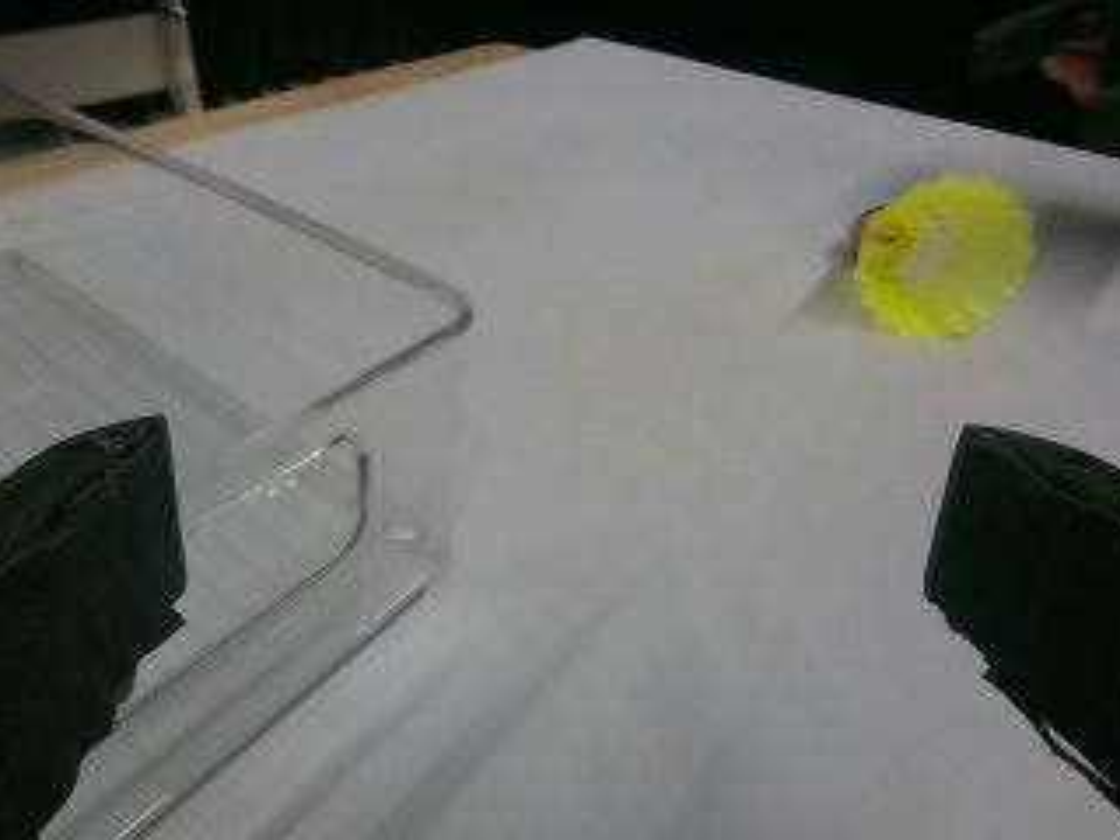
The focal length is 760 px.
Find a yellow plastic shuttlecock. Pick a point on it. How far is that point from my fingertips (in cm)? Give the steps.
Where the fingertips would meet: pixel (547, 471), depth ≈ 11.4 cm
Yellow plastic shuttlecock: pixel (943, 253), depth ≈ 30.9 cm
Ahead = object depth - fingertip depth = 30.9 - 11.4 = 19.5 cm
Right of the fingertips ≈ 17.9 cm
Down from the fingertips ≈ -7.6 cm
Distance = √(ahead² + right² + down²) = √(19.5² + 17.9² + (-7.6)²) = 27.5 cm
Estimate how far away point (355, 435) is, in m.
0.137
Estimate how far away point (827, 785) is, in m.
0.163
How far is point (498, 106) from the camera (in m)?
0.504
